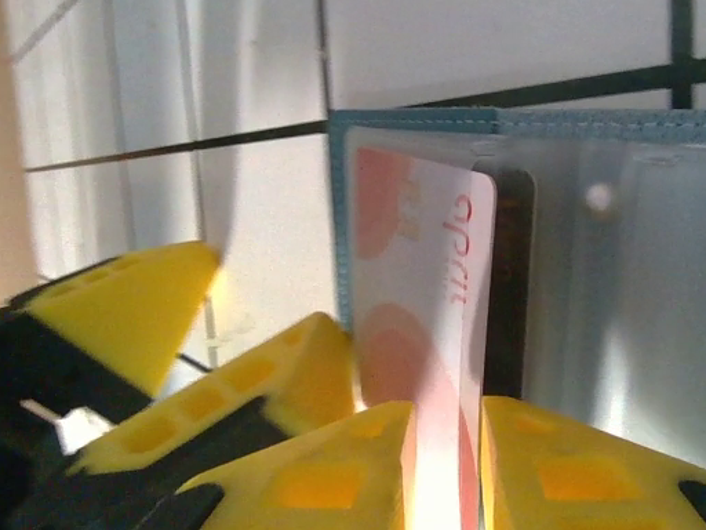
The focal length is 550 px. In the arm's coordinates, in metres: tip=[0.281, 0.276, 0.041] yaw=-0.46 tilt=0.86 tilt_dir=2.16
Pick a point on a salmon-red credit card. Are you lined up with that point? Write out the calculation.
Salmon-red credit card: pixel (437, 290)
Where the gripper would land, going straight down: (517, 395)
Gap right in the picture ≈ -0.012 m
Gap up in the picture ≈ 0.021 m
Picture right, in the arm's axes = (cos(yaw), sin(yaw)) = (cos(-0.46), sin(-0.46)) = (0.896, -0.444)
Picture up, in the arm's axes = (-sin(yaw), cos(yaw)) = (0.444, 0.896)
Move = gap right × picture right + gap up × picture up = -0.012 × (0.896, -0.444) + 0.021 × (0.444, 0.896) = (-0.001, 0.024) m
Goal = tip + move = (0.281, 0.276) + (-0.001, 0.024) = (0.280, 0.300) m
Distance to move = √((-0.001)² + 0.024²) = 0.024 m
Lined up (within 0.02 m)? 0.024 ≥ 0.02, so no
